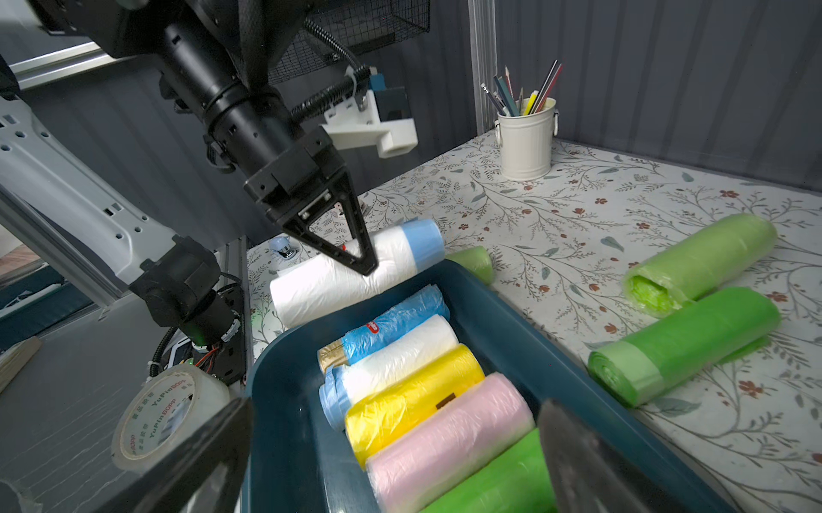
(1) How should I move, left or right, to get my gripper in line with the pink roll seen at (486, 419)?
Solution: right
(2) by how far is the pink roll seen at (486, 419) above or below the gripper axis in the wrist cam image
Solution: down 11.5 cm
(3) Which side of the fingers is the yellow roll seen at (389, 412) on, and how far over?
Solution: left 0.9 cm
